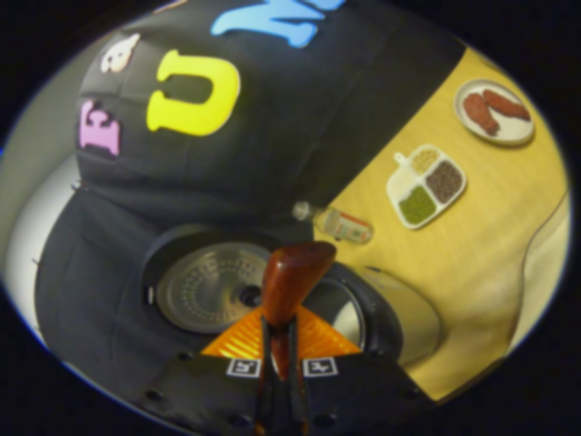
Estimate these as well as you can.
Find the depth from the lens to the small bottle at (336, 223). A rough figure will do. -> roughly 15 inches
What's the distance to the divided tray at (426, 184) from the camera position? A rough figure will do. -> roughly 12 inches
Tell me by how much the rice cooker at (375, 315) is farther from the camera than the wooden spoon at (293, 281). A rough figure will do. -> roughly 3 inches
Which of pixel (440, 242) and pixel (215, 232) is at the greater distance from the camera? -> pixel (440, 242)
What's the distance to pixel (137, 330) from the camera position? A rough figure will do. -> roughly 19 inches
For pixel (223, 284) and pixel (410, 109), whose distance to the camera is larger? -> pixel (410, 109)
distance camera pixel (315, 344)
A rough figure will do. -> roughly 3 inches
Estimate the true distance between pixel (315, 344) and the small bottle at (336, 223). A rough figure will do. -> roughly 12 inches
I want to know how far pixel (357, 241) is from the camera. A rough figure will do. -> roughly 17 inches
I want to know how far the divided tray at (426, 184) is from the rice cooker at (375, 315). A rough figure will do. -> roughly 12 inches
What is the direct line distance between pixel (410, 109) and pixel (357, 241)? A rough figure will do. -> roughly 18 inches
